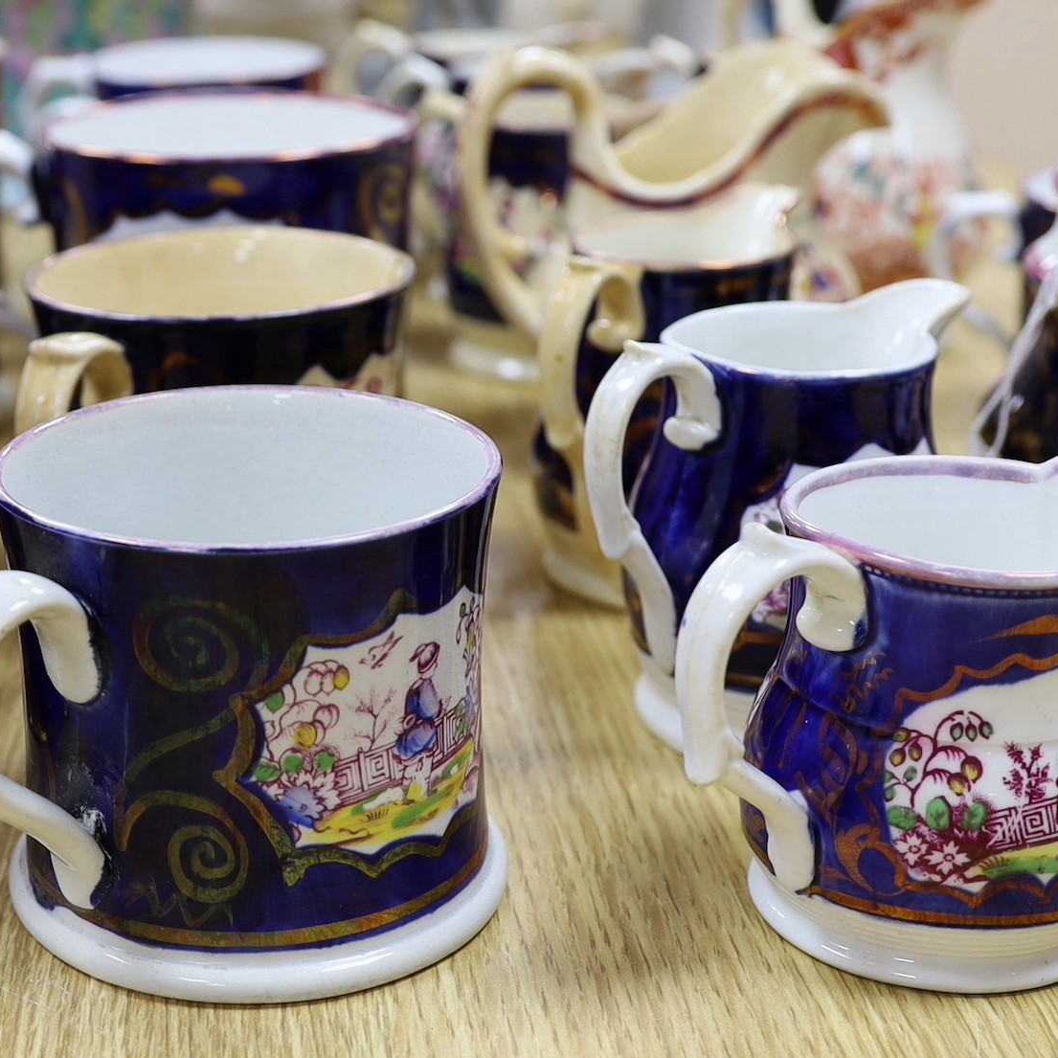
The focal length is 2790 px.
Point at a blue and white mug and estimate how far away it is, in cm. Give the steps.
Location: (235, 691)
Edges: (221, 393), (254, 1000)
Size in the image = sqrt((254 - 221)^2 + (1000 - 393)^2) = 608 px
True size: about 9.7 cm
Distance = focal length * true size / size in the image = 2790 * 9.7 / 608 = 44.5 cm
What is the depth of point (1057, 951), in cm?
45.2
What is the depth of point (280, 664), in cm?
43.0
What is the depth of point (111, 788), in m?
0.444
